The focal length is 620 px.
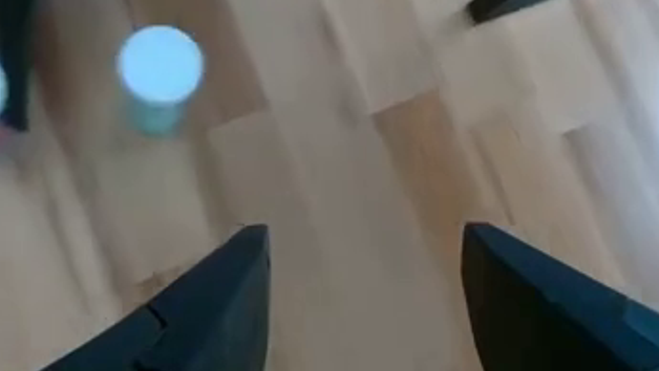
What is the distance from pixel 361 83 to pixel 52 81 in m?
0.134

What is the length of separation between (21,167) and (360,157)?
14.1 centimetres

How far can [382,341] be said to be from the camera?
0.273 meters

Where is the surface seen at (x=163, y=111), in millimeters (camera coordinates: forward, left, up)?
(216, 59, 26)

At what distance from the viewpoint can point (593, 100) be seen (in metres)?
0.323

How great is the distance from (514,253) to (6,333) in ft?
0.679

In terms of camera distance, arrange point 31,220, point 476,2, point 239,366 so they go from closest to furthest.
1. point 239,366
2. point 31,220
3. point 476,2

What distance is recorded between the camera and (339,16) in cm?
28.8

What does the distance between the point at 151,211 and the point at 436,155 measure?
13.1 cm

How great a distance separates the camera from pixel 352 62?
0.940ft

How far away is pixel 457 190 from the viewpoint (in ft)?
0.961

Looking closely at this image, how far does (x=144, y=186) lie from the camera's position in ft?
0.827

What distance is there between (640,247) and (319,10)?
0.201 meters

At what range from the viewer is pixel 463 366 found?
282mm

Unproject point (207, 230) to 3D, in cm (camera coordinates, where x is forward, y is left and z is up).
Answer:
(25.7, 5.1, -1.8)

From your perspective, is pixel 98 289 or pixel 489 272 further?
pixel 98 289

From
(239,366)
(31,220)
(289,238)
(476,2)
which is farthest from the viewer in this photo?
(476,2)

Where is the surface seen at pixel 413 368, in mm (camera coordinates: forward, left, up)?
(275, -36, -79)

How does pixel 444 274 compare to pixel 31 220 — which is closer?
pixel 31 220

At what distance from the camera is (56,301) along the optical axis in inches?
9.34

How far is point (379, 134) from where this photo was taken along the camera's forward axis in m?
0.285

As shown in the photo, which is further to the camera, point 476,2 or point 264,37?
point 476,2

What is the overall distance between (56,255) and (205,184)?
0.209ft
